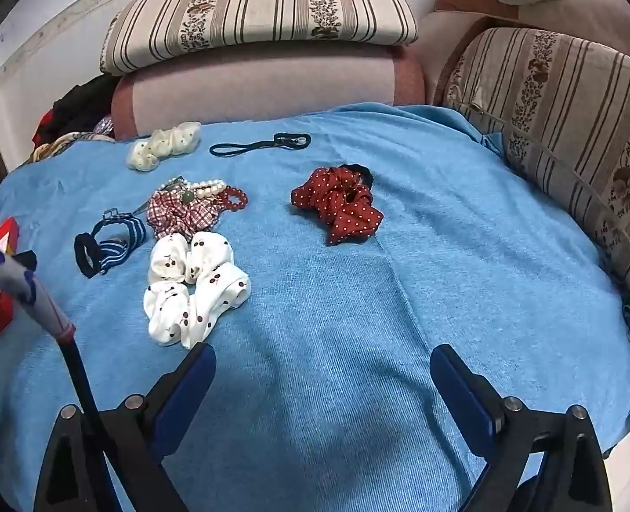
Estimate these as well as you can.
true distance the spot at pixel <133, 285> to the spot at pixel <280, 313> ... 14.1 cm
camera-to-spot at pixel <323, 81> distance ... 51.4 cm
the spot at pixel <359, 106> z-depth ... 53.2 cm
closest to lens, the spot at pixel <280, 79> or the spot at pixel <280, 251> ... the spot at pixel <280, 251>
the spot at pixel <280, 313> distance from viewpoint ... 19.0 cm
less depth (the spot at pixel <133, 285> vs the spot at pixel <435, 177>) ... the spot at pixel <133, 285>
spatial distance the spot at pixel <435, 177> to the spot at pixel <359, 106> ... 32.1 cm
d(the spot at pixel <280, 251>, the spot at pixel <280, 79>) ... 47.0 cm
